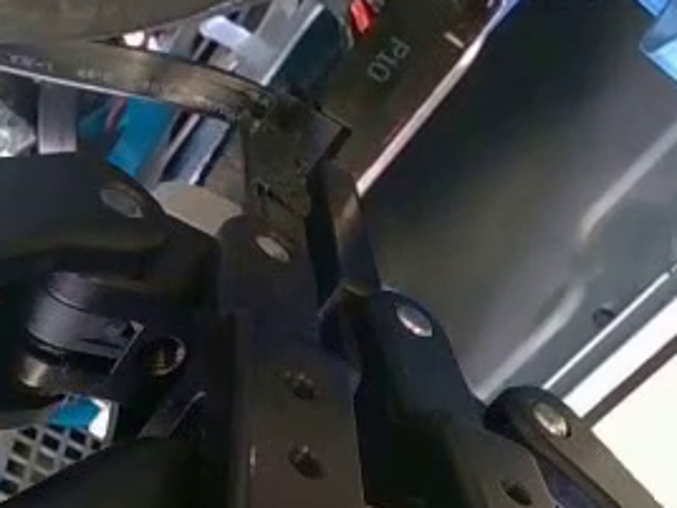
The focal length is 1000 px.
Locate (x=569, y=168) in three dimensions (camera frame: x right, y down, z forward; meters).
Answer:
(0.047, -0.018, 0.210)

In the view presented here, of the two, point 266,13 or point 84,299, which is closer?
point 84,299

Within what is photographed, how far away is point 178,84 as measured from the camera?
0.136 meters

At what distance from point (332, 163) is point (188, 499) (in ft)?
0.235

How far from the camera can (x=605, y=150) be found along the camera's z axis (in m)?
0.203

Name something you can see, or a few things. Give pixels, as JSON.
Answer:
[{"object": "black wire", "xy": [71, 46]}]

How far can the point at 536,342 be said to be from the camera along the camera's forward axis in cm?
19.0

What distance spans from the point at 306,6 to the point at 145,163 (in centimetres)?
7.0

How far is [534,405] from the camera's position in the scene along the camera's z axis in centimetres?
11.9

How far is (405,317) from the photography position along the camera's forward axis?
122 millimetres

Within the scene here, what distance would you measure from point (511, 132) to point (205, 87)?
0.371ft

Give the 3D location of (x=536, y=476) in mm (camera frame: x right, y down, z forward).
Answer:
(19, 21, 98)

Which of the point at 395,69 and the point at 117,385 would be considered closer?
the point at 117,385

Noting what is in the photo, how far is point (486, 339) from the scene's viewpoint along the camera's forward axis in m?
0.202

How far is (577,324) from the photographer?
18.2cm

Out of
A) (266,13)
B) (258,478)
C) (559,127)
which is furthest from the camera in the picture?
(559,127)

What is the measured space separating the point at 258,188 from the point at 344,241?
0.043 ft

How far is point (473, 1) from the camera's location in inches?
5.78
